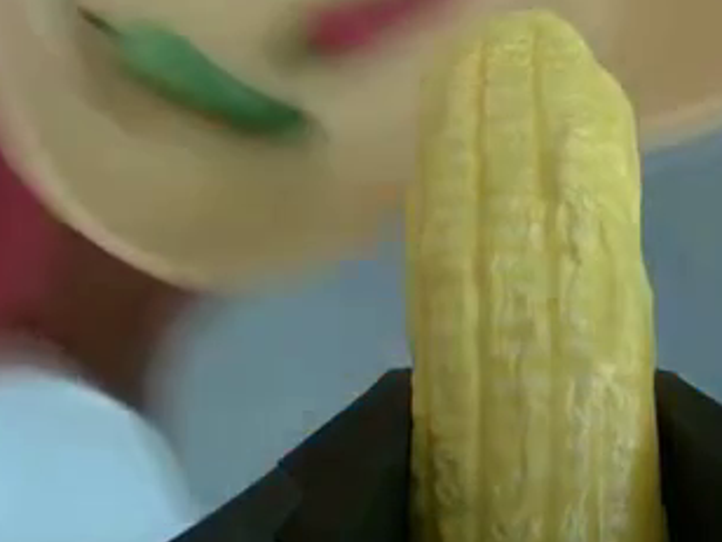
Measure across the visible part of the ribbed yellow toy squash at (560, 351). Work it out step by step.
Physical size ≈ 2.8 cm
Endpoints: (414, 354), (653, 350)
Size in pixels = √((653 − 414)² + (354 − 350)²) = 239 px
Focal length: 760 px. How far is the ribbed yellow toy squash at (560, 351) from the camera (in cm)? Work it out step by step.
Distance from the camera = focal length × physical size / size in pixels = 760 × 2.8 / 239 = 8.9 cm
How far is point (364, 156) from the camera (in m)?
0.222
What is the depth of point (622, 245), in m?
0.091
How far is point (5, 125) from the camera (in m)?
0.112
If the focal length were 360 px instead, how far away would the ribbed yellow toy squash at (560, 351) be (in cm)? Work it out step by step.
Distance from the camera = focal length × physical size / size in pixels = 360 × 2.8 / 239 = 4.2 cm
